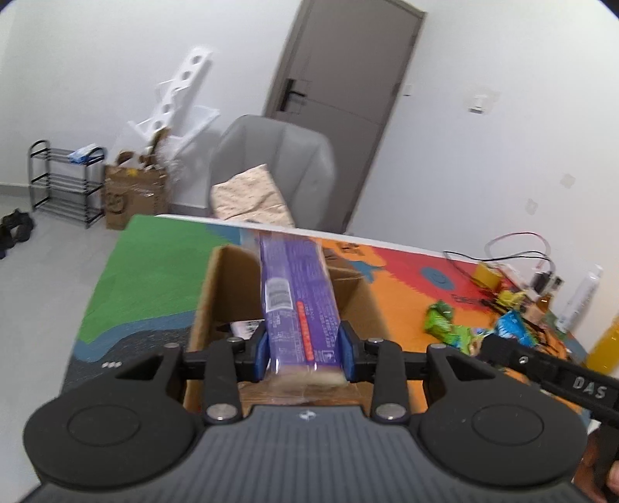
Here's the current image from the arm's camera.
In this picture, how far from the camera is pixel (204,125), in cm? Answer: 150.5 centimetres
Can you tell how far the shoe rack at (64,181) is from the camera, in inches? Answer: 58.7 inches
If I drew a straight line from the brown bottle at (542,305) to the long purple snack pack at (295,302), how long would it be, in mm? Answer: 732 millimetres
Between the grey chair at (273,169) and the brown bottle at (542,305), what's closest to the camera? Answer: The brown bottle
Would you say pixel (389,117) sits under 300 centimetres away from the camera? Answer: Yes
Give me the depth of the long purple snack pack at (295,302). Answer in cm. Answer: 14.1 centimetres
